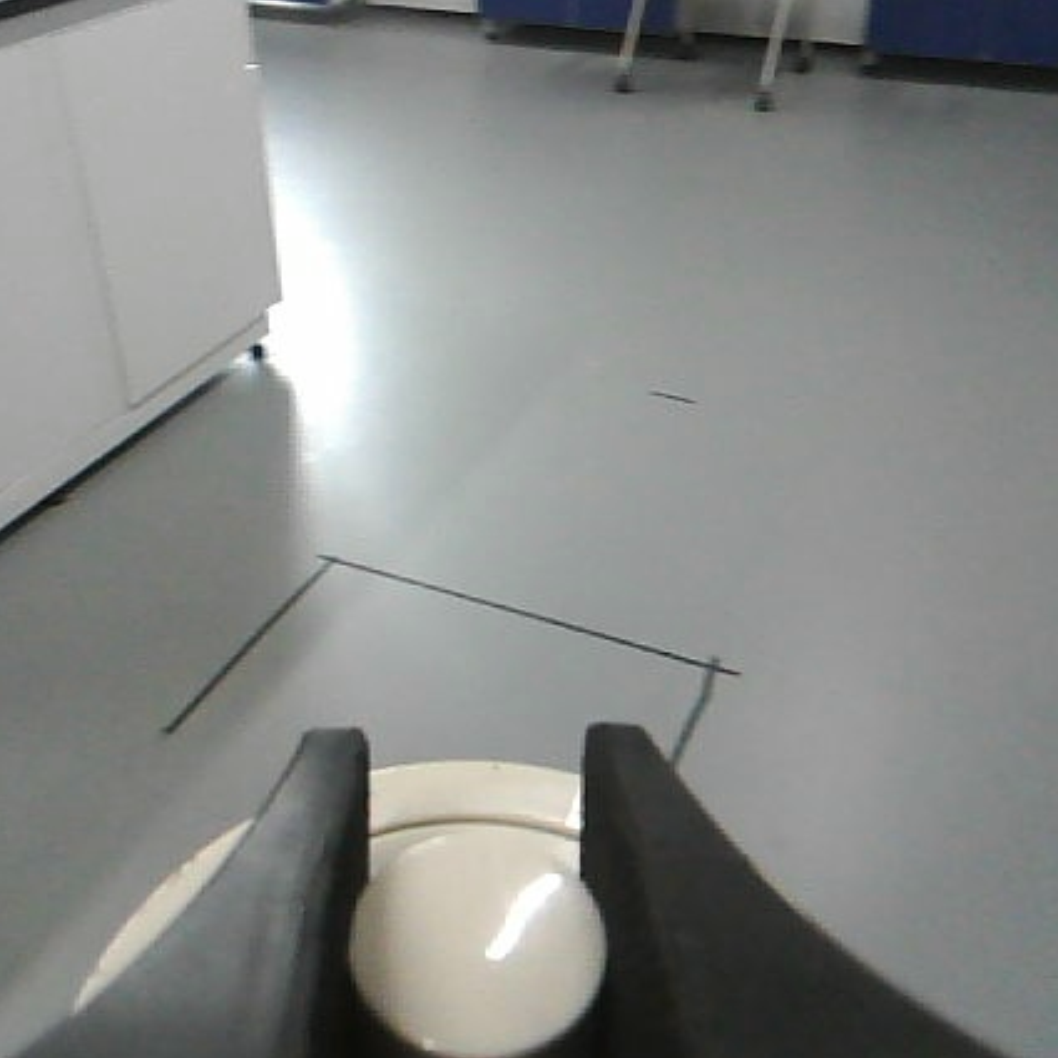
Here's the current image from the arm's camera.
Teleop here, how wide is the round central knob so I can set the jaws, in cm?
2.0 cm
